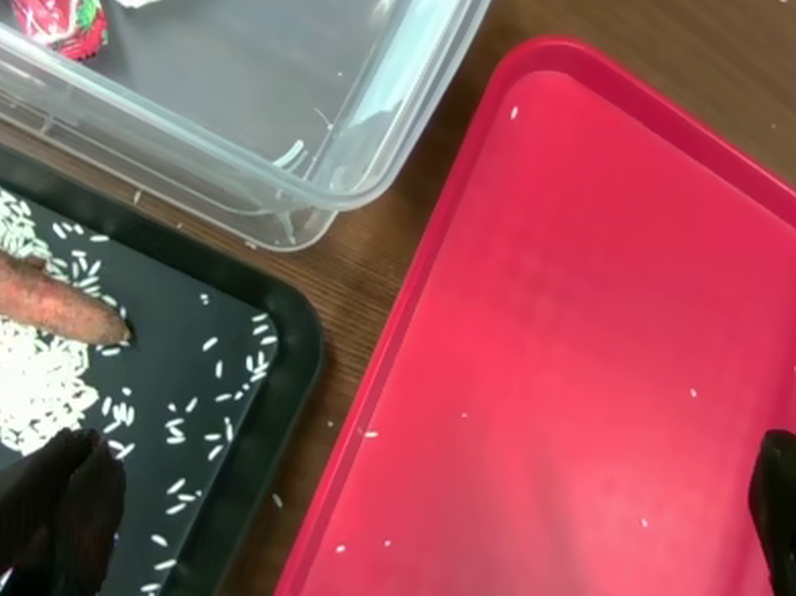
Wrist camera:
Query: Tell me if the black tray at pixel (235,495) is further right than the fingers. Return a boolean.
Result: False
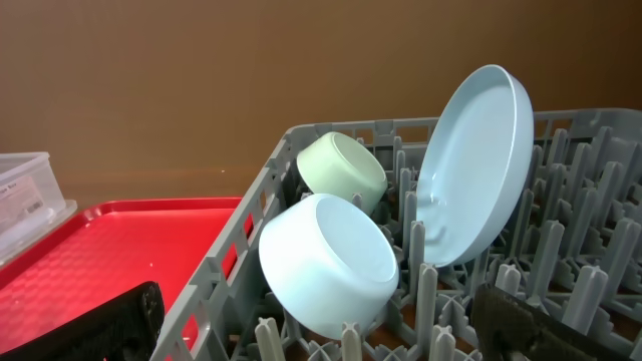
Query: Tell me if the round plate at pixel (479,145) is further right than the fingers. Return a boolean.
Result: True
